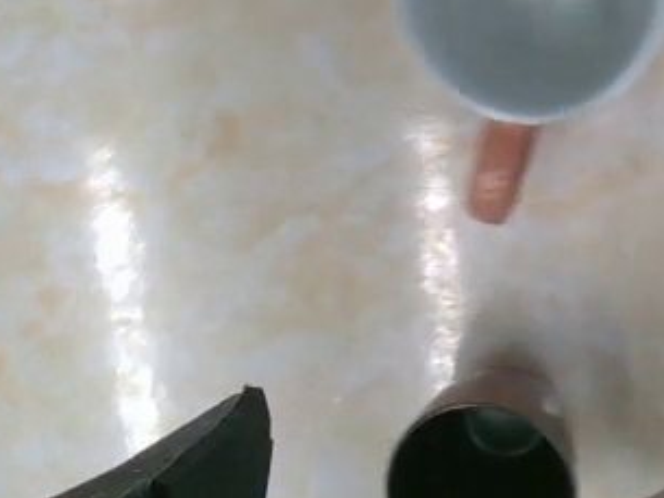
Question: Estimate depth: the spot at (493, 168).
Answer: Roughly 301 mm

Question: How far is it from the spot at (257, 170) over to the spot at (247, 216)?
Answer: Roughly 20 mm

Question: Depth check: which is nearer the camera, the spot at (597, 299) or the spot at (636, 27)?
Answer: The spot at (636, 27)

